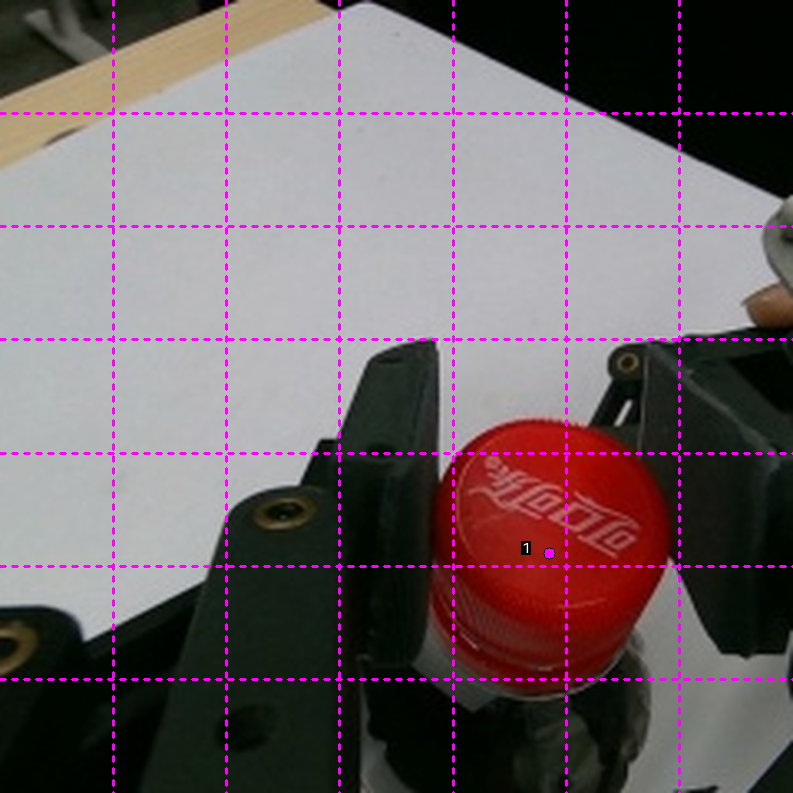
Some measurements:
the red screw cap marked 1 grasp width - 32 mm
